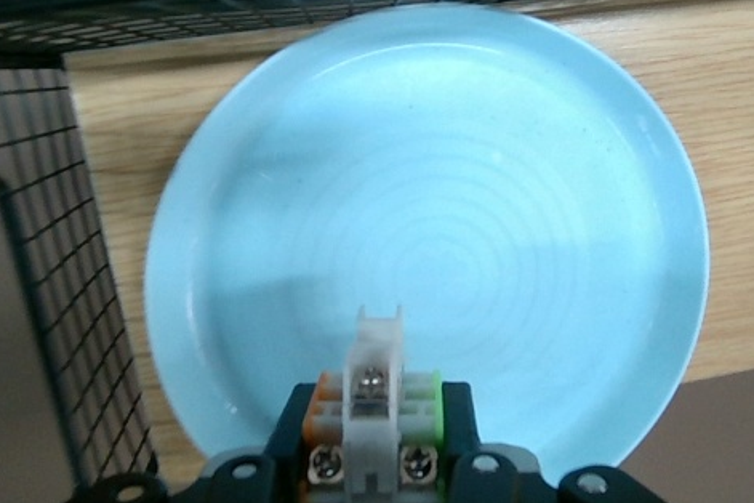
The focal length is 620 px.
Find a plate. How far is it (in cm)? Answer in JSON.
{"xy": [450, 162], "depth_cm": 21.3}
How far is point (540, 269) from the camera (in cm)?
22.4
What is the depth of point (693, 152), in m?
0.231
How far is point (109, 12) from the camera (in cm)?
12.2
